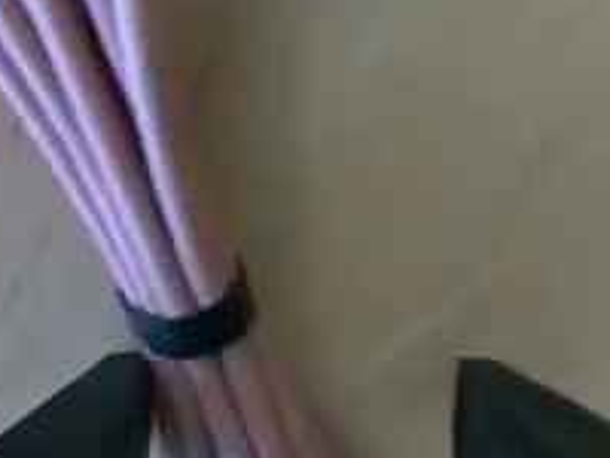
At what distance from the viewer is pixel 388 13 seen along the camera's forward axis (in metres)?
0.099

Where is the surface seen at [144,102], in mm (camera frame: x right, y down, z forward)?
(-15, -12, 90)

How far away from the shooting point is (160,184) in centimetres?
9.2

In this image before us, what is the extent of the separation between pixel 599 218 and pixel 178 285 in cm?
4.7

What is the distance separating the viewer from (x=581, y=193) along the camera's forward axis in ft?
0.358

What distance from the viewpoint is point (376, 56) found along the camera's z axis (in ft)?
0.328

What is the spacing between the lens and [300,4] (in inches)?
3.82

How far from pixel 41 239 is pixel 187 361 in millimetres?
20

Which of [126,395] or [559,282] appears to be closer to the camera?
[126,395]

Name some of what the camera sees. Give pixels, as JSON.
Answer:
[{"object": "black tie", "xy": [184, 322]}]

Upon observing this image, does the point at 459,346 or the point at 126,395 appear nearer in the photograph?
the point at 126,395

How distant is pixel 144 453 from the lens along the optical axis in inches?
3.83

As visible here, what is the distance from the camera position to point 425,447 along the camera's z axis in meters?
0.115

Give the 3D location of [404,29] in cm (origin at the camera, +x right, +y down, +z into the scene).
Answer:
(1.0, -2.0, 10.0)

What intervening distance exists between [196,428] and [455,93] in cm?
4.4

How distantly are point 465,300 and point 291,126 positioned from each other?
0.028 m

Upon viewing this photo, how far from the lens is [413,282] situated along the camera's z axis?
109 millimetres
